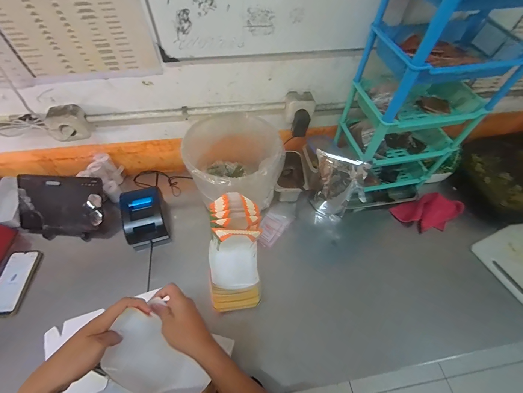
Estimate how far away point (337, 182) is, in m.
0.740
